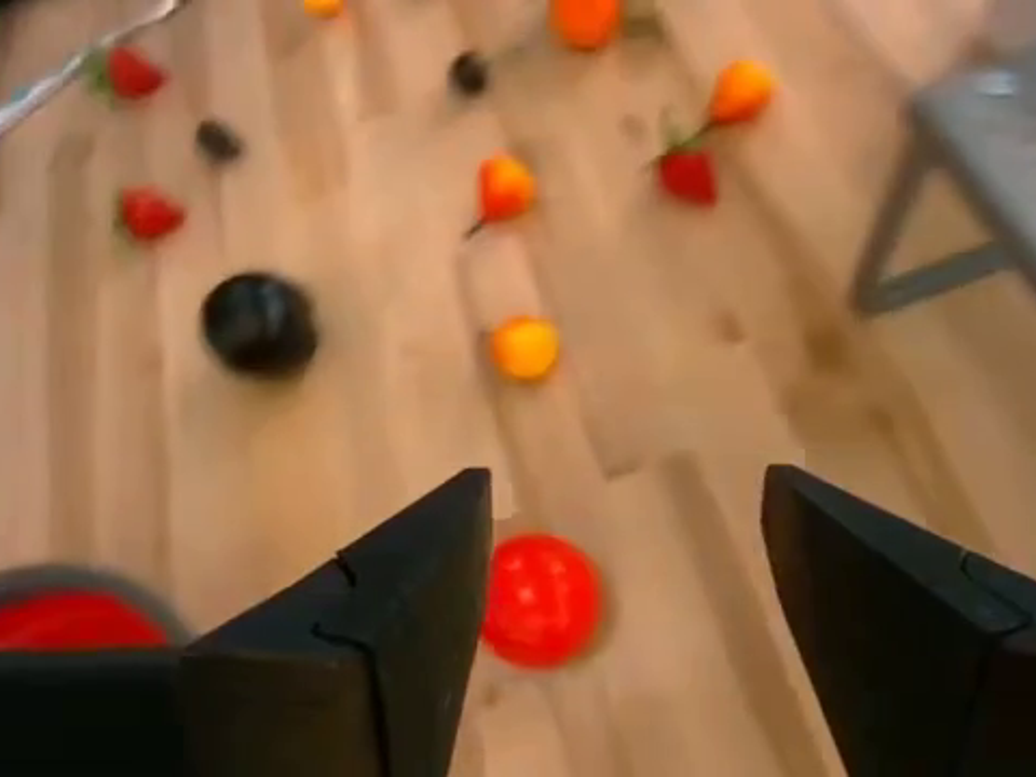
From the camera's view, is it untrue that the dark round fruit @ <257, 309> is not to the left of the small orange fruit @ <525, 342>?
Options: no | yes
yes
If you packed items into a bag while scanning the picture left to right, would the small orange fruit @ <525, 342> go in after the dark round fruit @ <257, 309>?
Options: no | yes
yes
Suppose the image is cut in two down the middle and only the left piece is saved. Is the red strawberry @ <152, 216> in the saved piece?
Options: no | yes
yes
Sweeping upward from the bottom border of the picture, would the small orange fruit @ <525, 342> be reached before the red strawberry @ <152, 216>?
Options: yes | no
yes
